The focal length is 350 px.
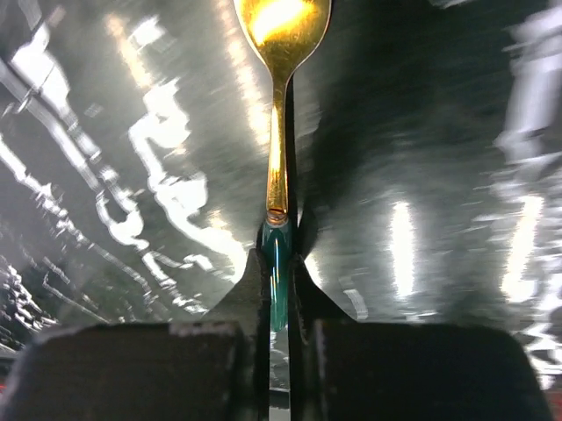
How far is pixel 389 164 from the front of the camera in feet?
0.36

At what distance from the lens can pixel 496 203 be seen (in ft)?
0.36

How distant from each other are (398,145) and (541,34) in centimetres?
4.1

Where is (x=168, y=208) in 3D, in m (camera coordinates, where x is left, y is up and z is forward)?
(0.050, 0.003, 0.146)

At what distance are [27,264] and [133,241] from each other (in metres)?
0.10

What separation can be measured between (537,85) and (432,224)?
0.173ft

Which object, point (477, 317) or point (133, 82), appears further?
point (477, 317)

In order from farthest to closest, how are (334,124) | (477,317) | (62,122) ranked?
(477,317) > (62,122) > (334,124)

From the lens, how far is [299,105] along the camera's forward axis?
0.10 m

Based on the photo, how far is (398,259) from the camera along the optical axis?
0.452ft

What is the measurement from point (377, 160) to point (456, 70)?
3.3 cm

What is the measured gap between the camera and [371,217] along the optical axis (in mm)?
126

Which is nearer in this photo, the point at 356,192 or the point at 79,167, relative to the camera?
the point at 356,192

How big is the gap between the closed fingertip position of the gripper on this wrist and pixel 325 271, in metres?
0.02

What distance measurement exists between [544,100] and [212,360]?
0.10 meters

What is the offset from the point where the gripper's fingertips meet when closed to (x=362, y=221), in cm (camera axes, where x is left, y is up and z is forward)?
(-3.1, 1.7, -2.1)

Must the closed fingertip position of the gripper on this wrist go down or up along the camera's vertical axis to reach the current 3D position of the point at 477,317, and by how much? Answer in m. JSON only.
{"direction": "down", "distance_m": 0.027}

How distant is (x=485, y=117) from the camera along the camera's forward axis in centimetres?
9.2

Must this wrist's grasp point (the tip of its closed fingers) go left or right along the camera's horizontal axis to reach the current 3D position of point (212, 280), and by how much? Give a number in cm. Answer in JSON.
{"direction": "left", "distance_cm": 3.5}

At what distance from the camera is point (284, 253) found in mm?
131

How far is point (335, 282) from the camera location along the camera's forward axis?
0.16 meters

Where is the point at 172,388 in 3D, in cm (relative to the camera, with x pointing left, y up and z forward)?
(1.2, -1.8, 3.5)

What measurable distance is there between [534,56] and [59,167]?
0.545ft

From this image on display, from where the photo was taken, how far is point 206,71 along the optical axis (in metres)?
0.10

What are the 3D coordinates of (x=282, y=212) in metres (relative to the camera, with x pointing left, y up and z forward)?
(0.001, 0.001, 0.122)

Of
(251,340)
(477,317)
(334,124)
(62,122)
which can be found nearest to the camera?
(251,340)

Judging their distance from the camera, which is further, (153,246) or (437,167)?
(153,246)
